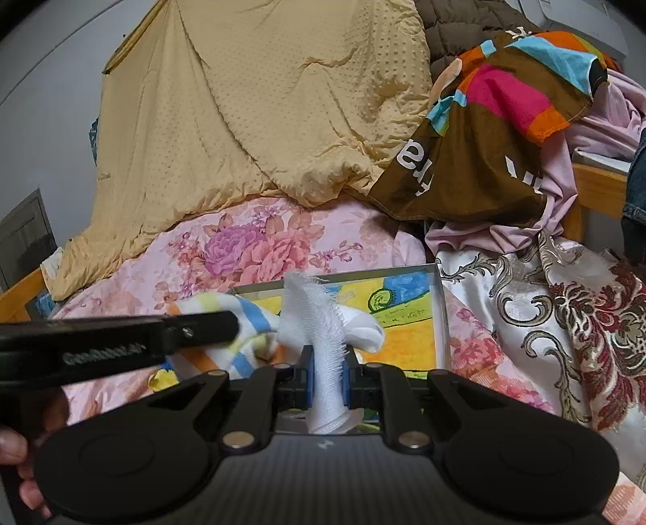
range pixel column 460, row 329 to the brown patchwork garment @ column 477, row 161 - 230 mm.
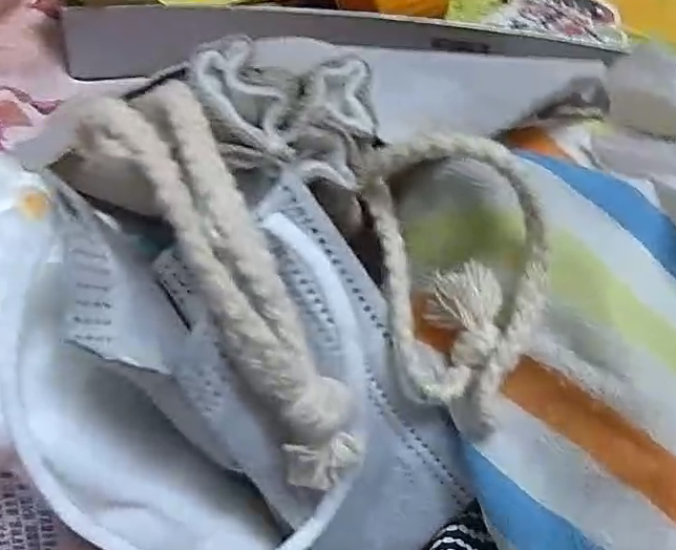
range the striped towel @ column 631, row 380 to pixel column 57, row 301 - 105 mm.
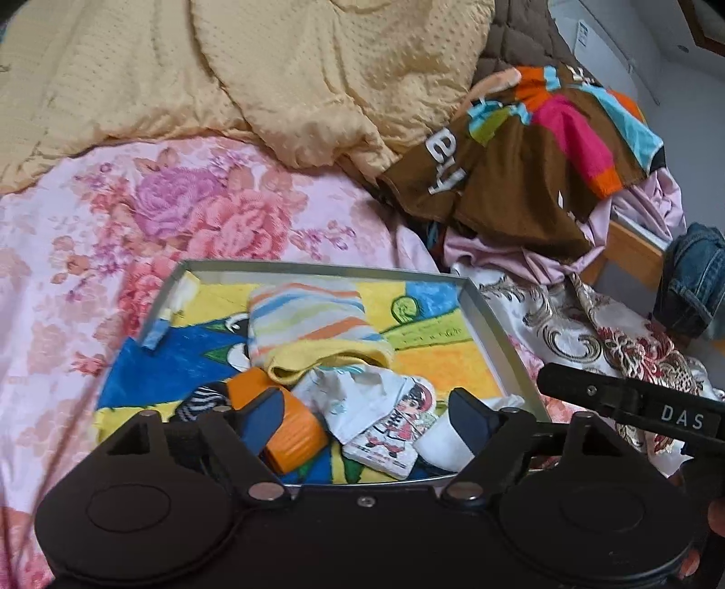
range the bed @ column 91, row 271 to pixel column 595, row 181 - 625 mm.
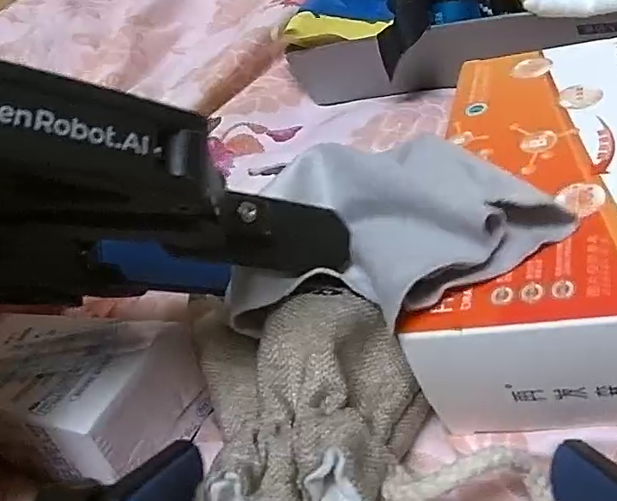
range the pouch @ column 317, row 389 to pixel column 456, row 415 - 38 mm.
